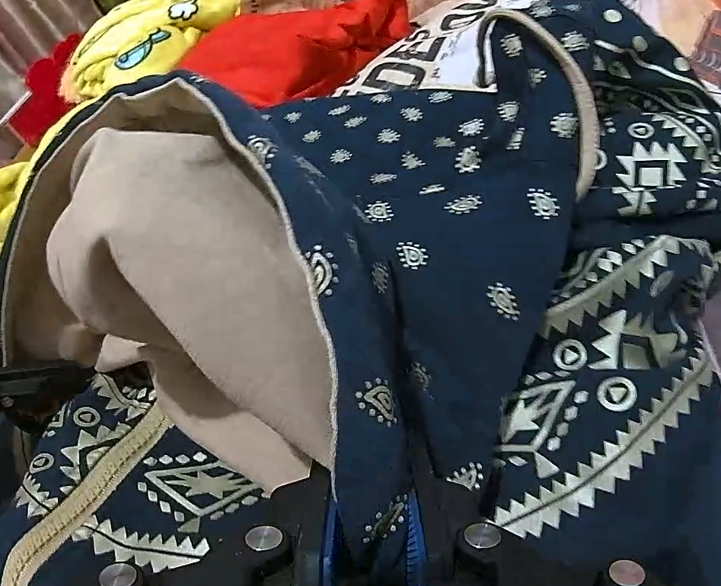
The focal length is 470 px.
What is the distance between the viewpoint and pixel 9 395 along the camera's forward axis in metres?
0.148

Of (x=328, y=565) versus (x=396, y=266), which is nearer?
(x=328, y=565)

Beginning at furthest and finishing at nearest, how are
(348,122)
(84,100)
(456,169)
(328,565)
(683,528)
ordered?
(84,100)
(348,122)
(456,169)
(683,528)
(328,565)

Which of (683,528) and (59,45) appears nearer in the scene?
(683,528)

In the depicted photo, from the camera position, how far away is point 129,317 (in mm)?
126

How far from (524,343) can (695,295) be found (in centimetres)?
7.2

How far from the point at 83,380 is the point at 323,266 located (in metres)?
0.139

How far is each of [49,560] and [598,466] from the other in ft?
0.558

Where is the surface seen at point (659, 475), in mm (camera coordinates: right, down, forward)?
(90, 53, 112)

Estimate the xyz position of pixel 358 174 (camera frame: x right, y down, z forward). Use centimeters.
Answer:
(-0.1, -5.1, 19.8)

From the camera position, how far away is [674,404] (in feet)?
0.394

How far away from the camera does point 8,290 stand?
6.08 inches

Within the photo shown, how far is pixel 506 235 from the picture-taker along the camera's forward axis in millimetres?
152

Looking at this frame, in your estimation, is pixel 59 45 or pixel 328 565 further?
pixel 59 45

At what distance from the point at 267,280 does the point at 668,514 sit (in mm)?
130

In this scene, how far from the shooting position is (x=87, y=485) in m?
0.129

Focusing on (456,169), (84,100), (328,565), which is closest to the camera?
(328,565)

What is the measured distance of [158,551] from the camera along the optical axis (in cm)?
11.1

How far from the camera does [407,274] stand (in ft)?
0.488

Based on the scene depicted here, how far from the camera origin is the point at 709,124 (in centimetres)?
16.7

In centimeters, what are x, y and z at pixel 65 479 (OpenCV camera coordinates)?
(-10.2, 6.2, 12.9)

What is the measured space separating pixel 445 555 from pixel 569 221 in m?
0.121
